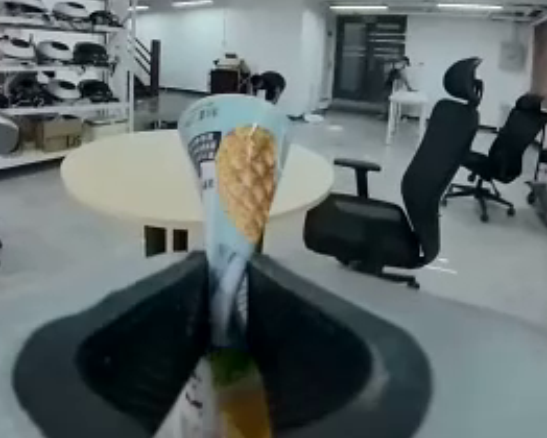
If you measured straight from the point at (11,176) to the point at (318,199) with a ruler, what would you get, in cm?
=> 272 centimeters
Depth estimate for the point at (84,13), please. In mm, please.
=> 2095 millimeters
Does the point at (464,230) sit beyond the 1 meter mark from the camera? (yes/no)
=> Yes
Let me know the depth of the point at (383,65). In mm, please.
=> 4877 millimeters
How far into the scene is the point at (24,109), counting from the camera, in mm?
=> 2031 millimeters
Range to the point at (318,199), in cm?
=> 90 centimeters
